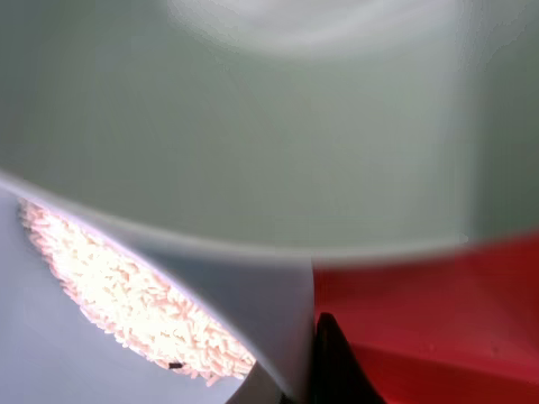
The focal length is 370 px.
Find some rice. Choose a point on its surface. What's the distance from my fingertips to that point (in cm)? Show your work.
Where the fingertips would meet: pixel (308, 331), depth ≈ 9.5 cm
Rice: pixel (160, 326), depth ≈ 12.9 cm
Forward = object depth − fingertip depth = 12.9 − 9.5 = 3.4 cm
Right of the fingertips ≈ -5.3 cm
Down from the fingertips ≈ 1.0 cm
Distance = √(forward² + right² + down²) = √(3.4² + (-5.3)² + 1.0²) = 6.4 cm
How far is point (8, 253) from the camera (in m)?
0.118
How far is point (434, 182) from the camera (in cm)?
9.9
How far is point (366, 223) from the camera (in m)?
0.110
